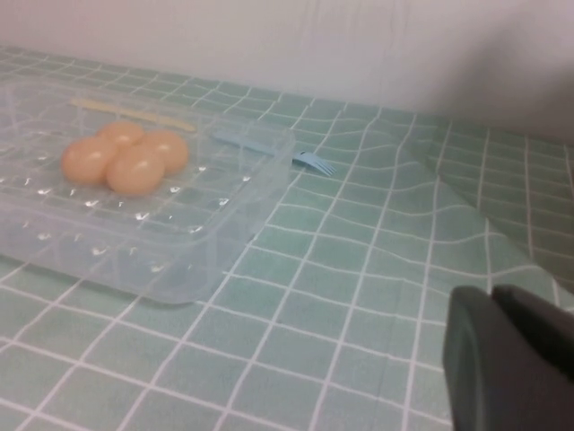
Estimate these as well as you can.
### What distance is point x=380, y=121 from the camera at?
I'd estimate 0.704 m.

### What distance is the box at pixel x=179, y=243 from the camera at?
I'd estimate 0.337 m.

### What distance is point x=91, y=312 from the camera at?
I'd estimate 0.358 m.

### What distance is point x=77, y=223 from the camera at?
I'd estimate 0.345 m.

### What distance is point x=295, y=307 from the camera at?
I'd estimate 0.378 m.

